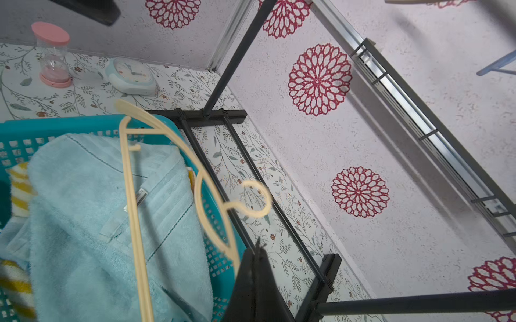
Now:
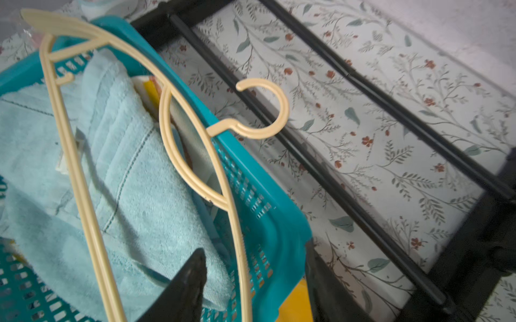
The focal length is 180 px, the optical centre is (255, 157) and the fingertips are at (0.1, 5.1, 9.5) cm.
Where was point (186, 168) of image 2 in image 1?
[210, 227]
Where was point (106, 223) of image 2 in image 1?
[149, 255]
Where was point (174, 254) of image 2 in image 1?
[191, 283]
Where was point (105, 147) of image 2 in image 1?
[166, 204]
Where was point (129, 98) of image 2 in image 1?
[186, 179]
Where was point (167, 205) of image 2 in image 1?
[194, 250]
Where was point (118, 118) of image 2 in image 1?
[178, 188]
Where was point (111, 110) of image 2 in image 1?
[174, 182]
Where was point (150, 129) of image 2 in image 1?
[192, 200]
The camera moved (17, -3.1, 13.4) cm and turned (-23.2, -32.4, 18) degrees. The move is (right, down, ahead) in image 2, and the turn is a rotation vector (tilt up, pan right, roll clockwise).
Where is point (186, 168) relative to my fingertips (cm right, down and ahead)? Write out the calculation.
In image 1: (210, 227)
Lens distortion: small
Corrected for the turn = (210, 227) rotated by (23.2, 32.4, -18) degrees = (326, 145)
Parallax in x = 326 - 186 = 140 px
Pixels from centre = 326 - 255 = 71 px
Depth = (focal length · move right - pixels from centre · move ahead) / parallax = (180 · 17 - 71 · 13.4) / 140 = (3060 - 951.4) / 140 = 2108.6 / 140 = 15.1 cm
Right of the camera = (x - centre x) · depth / focal length = (186 - 255) · 15.1 / 180 = -5.8 cm
Down from the camera = (y - centre y) · depth / focal length = (168 - 157) · 15.1 / 180 = 0.9 cm
From the fingertips = (right, down, depth) - fingertips = (-5.8, 0.9, 15.1) - (0.1, 5.1, 9.5) = (-5.9, -4.2, 5.6) cm
Is that point where the fingertips would close? no
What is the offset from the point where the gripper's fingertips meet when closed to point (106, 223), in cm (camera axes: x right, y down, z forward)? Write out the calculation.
In image 1: (149, 255)
Lens distortion: small
Corrected for the turn = (149, 255) rotated by (23.2, 32.4, -18) degrees = (283, 175)
Parallax in x = 283 - 106 = 177 px
Pixels from centre = 283 - 255 = 28 px
Depth = (focal length · move right - pixels from centre · move ahead) / parallax = (180 · 17 - 28 · 13.4) / 177 = (3060 - 375.2) / 177 = 2684.8 / 177 = 15.2 cm
Right of the camera ≈ -12.6 cm
Down from the camera ≈ 5.2 cm
From the fingertips = (right, down, depth) - fingertips = (-12.6, 5.2, 15.2) - (0.1, 5.1, 9.5) = (-12.7, 0.1, 5.7) cm
Is that point where the fingertips would close? no
